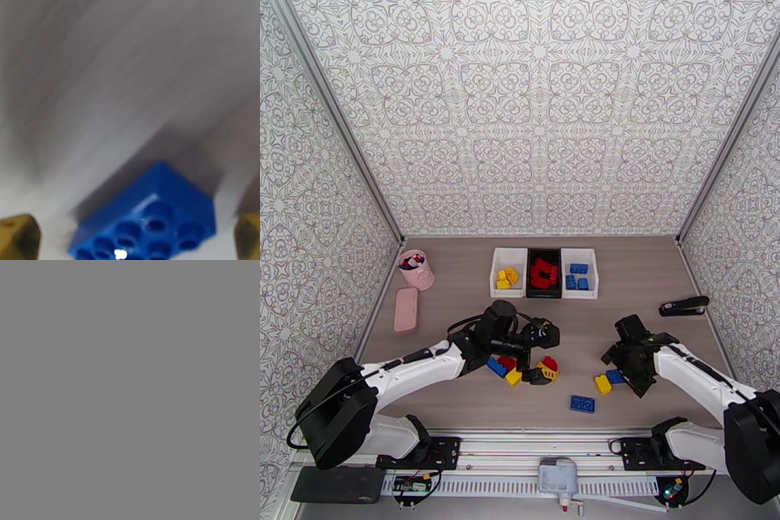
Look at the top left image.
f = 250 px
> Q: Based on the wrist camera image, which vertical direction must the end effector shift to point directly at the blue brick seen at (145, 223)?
up
